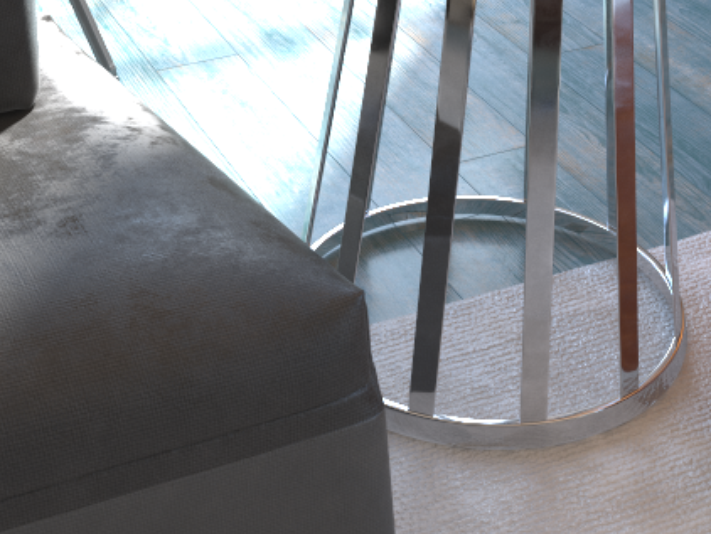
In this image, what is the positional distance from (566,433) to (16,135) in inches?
29.6

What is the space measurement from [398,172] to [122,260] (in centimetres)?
96

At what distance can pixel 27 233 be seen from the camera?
1.52 m

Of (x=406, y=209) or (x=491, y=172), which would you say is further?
(x=491, y=172)

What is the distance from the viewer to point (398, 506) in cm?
175

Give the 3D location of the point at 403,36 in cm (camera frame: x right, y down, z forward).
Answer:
(9, -43, 281)

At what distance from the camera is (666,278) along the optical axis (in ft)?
6.82

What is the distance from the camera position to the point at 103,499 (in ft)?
4.68

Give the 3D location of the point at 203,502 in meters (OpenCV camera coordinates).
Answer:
(-0.15, 0.23, 1.48)

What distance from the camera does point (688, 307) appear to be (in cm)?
208

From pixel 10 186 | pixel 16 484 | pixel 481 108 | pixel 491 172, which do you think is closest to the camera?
pixel 16 484

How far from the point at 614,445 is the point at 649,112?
35.0 inches

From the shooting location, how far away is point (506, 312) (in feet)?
6.78

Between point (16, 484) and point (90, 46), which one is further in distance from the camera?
point (90, 46)

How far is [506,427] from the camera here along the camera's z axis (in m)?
1.82

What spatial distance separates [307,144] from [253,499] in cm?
105

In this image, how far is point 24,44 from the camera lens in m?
1.74

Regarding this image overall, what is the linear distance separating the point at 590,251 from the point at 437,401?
0.43 m

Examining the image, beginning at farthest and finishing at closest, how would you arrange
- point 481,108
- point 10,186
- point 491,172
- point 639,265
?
point 481,108
point 491,172
point 639,265
point 10,186

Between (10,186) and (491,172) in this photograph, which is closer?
(10,186)

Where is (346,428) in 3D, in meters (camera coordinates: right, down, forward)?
(-0.01, 0.16, 1.52)

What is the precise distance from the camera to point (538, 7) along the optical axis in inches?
63.2

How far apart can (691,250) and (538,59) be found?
2.20 feet
